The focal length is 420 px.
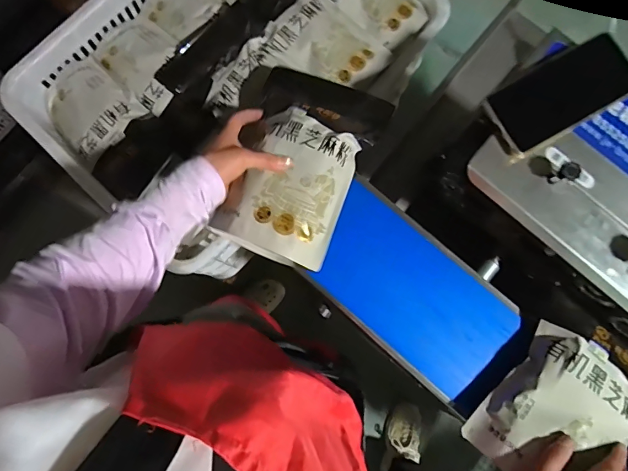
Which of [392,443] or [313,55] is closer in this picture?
[313,55]

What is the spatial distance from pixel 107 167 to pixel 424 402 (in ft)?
3.83

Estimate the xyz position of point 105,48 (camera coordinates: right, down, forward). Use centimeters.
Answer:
(-35.2, -31.4, 69.1)

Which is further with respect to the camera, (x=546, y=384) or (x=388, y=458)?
(x=388, y=458)

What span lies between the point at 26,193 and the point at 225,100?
1.05m

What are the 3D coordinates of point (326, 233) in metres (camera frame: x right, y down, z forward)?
(0.014, -0.003, 0.491)

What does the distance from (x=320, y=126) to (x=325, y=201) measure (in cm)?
9.7

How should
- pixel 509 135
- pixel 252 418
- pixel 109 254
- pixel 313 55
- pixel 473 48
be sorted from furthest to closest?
pixel 473 48, pixel 313 55, pixel 509 135, pixel 109 254, pixel 252 418

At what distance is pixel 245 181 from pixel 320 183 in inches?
3.54

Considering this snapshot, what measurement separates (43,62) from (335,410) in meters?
0.67

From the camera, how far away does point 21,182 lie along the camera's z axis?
1279 mm

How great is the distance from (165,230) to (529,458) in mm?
442

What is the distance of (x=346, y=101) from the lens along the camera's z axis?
544 mm

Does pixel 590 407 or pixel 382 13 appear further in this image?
pixel 382 13

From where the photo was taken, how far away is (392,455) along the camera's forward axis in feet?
4.08

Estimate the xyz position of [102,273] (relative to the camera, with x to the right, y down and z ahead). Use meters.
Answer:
(-0.184, 0.033, 0.357)

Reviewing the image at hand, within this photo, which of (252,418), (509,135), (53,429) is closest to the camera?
(53,429)

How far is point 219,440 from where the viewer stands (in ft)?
0.64

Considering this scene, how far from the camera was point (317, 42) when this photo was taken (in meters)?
0.63

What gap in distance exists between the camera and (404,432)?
1271mm

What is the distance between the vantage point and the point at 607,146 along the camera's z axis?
0.45 m

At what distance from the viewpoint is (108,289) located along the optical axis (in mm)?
363

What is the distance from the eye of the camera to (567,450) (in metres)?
0.44
